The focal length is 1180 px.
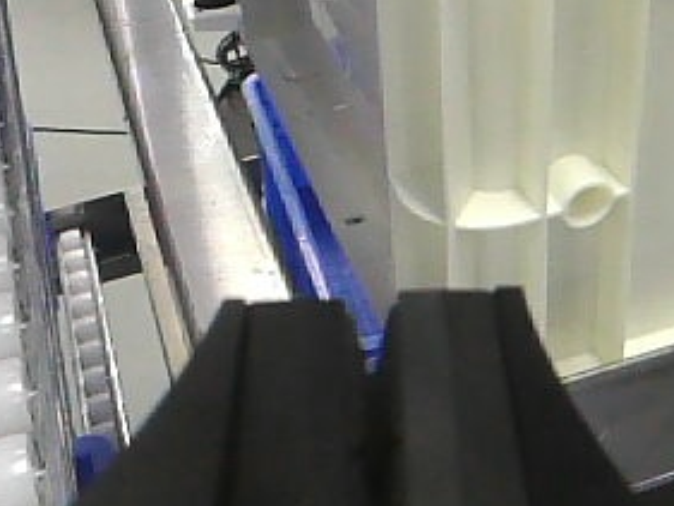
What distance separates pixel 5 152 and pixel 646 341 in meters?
0.31

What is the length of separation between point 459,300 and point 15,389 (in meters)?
0.34

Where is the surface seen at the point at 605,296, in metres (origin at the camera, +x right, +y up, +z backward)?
(0.081, -0.013, -0.363)

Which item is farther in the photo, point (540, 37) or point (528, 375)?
point (540, 37)

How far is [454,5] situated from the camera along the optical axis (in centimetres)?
28.7

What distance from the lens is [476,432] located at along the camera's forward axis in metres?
0.09

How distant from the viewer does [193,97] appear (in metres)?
0.49

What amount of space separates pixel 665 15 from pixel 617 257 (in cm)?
7.6

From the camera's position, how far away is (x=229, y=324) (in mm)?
110

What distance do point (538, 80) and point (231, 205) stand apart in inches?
6.23

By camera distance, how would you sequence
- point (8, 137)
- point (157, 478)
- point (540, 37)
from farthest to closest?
point (8, 137), point (540, 37), point (157, 478)

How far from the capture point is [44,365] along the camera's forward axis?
0.44m

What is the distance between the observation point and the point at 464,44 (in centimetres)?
29.6

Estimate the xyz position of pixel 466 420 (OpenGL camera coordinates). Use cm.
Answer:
(1.0, -1.3, -9.5)

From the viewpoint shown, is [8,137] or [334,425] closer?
[334,425]

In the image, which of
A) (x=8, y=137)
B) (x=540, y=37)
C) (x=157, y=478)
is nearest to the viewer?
(x=157, y=478)

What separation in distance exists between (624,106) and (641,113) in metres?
0.01

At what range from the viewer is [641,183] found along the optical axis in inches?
13.68

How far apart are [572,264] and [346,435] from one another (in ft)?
0.86

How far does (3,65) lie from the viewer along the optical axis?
23.59 inches

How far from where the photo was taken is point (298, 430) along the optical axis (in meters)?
0.10

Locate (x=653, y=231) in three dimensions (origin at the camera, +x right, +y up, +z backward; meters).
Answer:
(0.096, 0.007, -0.362)
